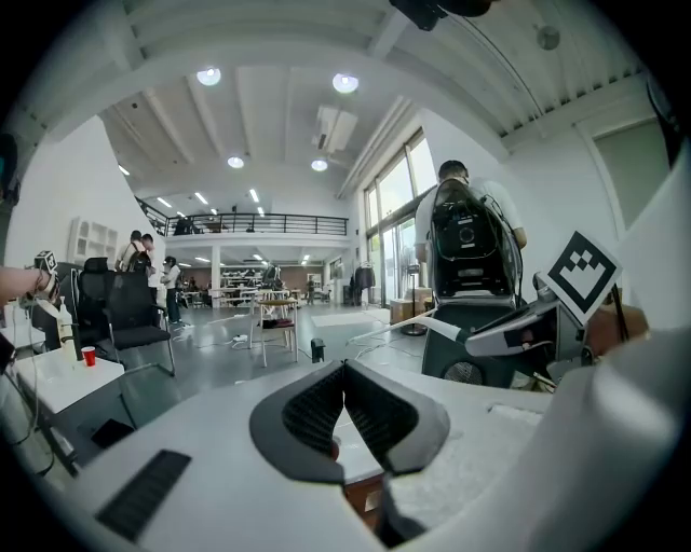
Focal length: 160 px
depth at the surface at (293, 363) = 1.55 m
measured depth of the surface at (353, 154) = 4.73 m
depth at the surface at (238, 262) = 5.72 m
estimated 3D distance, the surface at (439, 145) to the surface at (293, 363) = 4.04 m
